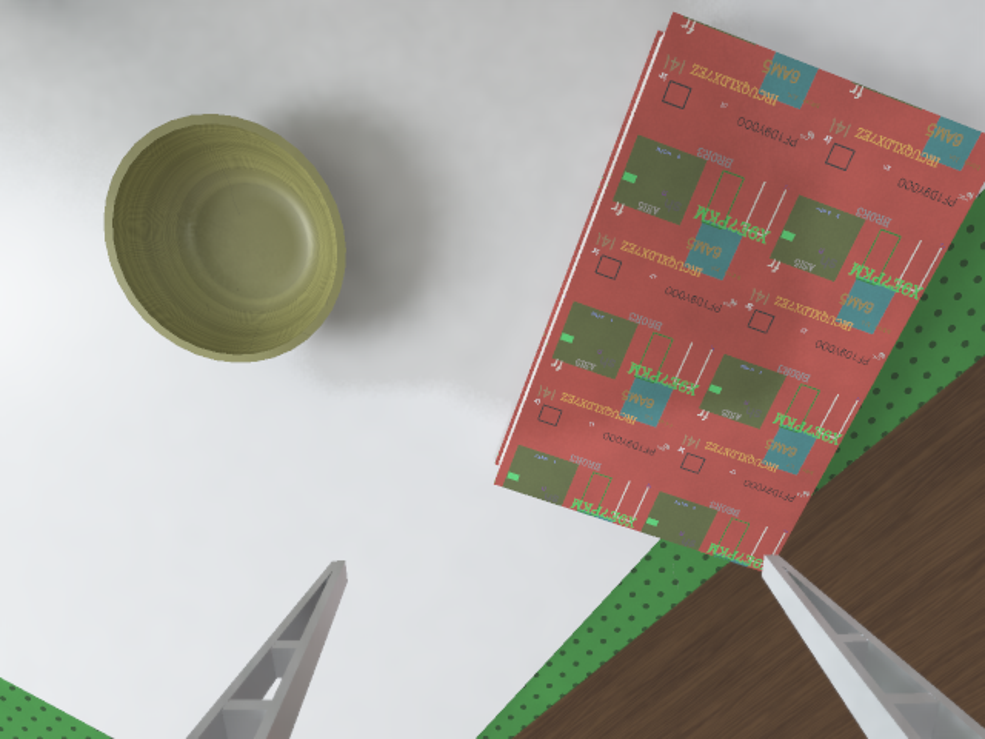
the book at (734, 293) left-right relation to gripper	right
Own-frame vertical gripper shift toward the book at (734, 293)	up
the bowl at (225, 237) up/down from approach axis (gripper frame) (m)	up: 0.060
